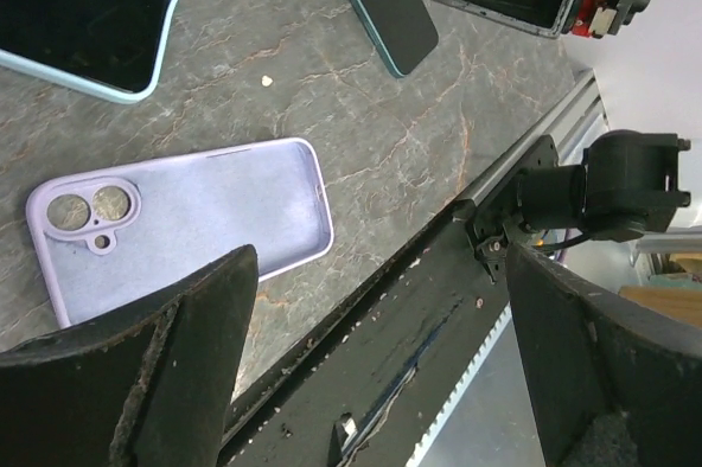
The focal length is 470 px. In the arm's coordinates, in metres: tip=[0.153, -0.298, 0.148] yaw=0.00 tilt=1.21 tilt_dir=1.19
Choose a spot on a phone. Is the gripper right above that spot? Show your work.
Phone: pixel (399, 25)
Going straight down, the gripper lands at: (198, 266)
Offset right in the picture ≈ 0.141 m
Offset up in the picture ≈ 0.190 m
Picture right, in the arm's axes = (cos(yaw), sin(yaw)) = (cos(0.00), sin(0.00)) = (1.000, 0.000)
Picture up, in the arm's axes = (-sin(yaw), cos(yaw)) = (0.000, 1.000)
Move = offset right · picture right + offset up · picture up = 0.141 · (1.000, 0.000) + 0.190 · (0.000, 1.000) = (0.141, 0.190) m
New position = tip + move = (0.153, -0.298) + (0.141, 0.190) = (0.294, -0.108) m
Length of the move = √(0.141² + 0.190²) = 0.237 m
Lined up (within 0.02 m)? 0.237 ≥ 0.02, so no
